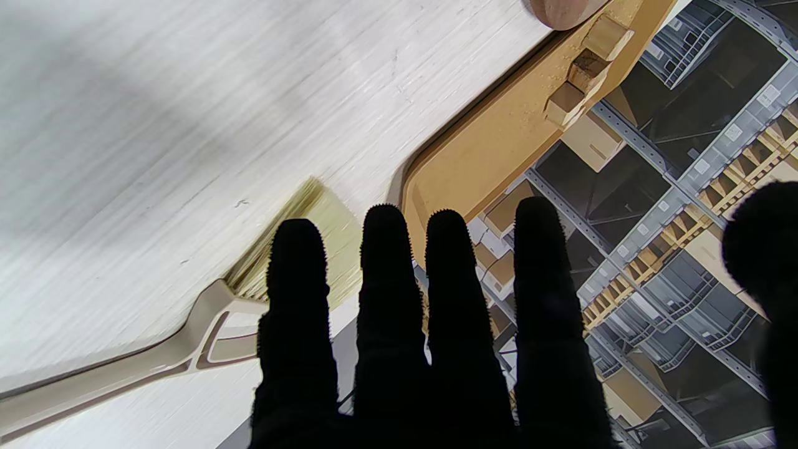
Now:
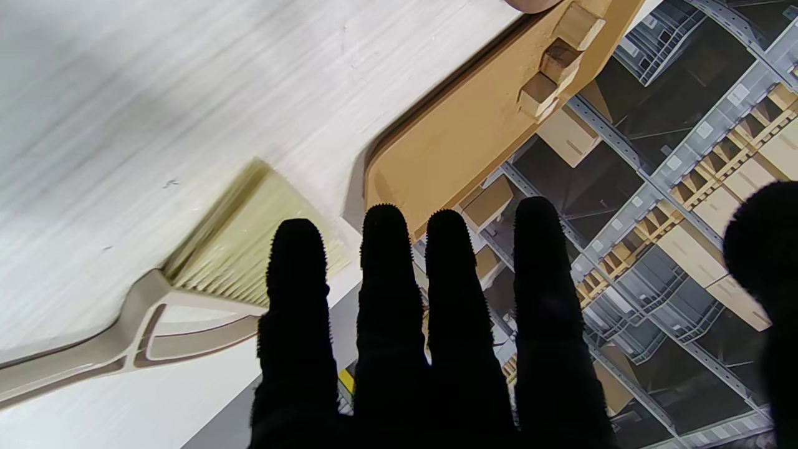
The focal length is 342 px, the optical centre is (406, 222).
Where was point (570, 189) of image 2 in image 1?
[594, 194]
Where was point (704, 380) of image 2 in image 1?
[736, 388]
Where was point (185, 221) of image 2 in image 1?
[248, 236]
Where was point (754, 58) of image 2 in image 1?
[785, 58]
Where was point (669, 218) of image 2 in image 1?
[697, 223]
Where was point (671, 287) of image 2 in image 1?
[699, 293]
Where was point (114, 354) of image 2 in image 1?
[182, 357]
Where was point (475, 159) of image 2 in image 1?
[502, 168]
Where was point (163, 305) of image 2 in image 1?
[227, 313]
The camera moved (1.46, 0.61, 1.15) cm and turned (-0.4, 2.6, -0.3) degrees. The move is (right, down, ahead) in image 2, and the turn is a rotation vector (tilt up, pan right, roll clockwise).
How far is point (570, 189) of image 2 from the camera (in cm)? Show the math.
Match in image 1: (594, 194)
Lens distortion: small
With the camera's turn undone = (594, 194) rotated by (0.4, -2.6, 0.3) degrees = (575, 193)
Shift in x = 575 - 570 = 5 px, too small to triangulate
Depth ~ 59.5 cm
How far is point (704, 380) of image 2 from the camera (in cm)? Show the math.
Match in image 1: (736, 388)
Lens distortion: small
With the camera's turn undone = (736, 388) rotated by (0.4, -2.6, 0.3) degrees = (705, 380)
Shift in x = 705 - 704 = 1 px, too small to triangulate
Depth ~ 50.9 cm
